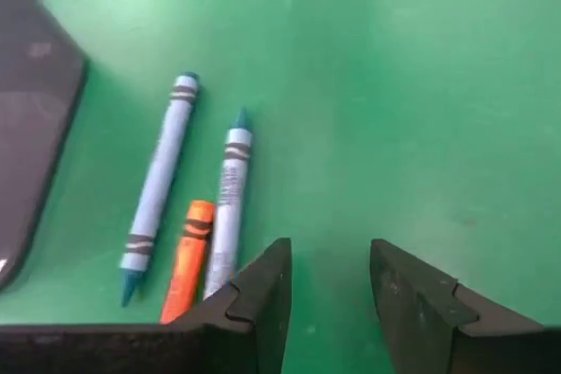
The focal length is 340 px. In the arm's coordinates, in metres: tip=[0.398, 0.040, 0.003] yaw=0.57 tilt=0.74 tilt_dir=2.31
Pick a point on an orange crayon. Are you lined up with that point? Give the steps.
Orange crayon: pixel (185, 264)
Where the gripper would land if it went straight down: (334, 257)
Offset right in the image: about -0.049 m
Offset up in the image: about -0.002 m
Image right, in the arm's axes = (cos(yaw), sin(yaw)) = (cos(0.57), sin(0.57)) = (0.842, 0.540)
Image up, in the arm's axes = (-sin(yaw), cos(yaw)) = (-0.540, 0.842)
Move = offset right * image right + offset up * image up = -0.049 * (0.842, 0.540) + (-0.002) * (-0.540, 0.842) = (-0.040, -0.028) m
Target = tip + move = (0.398, 0.040) + (-0.040, -0.028) = (0.358, 0.012) m
Length of the move = sqrt((-0.040)^2 + (-0.028)^2) = 0.049 m
Lined up (within 0.02 m)? 0.049 >= 0.02, so no
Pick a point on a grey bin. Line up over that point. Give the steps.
Grey bin: pixel (6, 138)
Where the gripper would land if it went straight down: (334, 257)
Offset right in the image: about -0.112 m
Offset up in the image: about 0.040 m
Image right, in the arm's axes = (cos(yaw), sin(yaw)) = (cos(0.57), sin(0.57)) = (0.842, 0.540)
Image up, in the arm's axes = (-sin(yaw), cos(yaw)) = (-0.540, 0.842)
Move = offset right * image right + offset up * image up = -0.112 * (0.842, 0.540) + 0.040 * (-0.540, 0.842) = (-0.116, -0.027) m
Target = tip + move = (0.398, 0.040) + (-0.116, -0.027) = (0.282, 0.013) m
Length of the move = sqrt((-0.116)^2 + (-0.027)^2) = 0.119 m
Lined up already (within 0.02 m)? 0.119 >= 0.02, so no
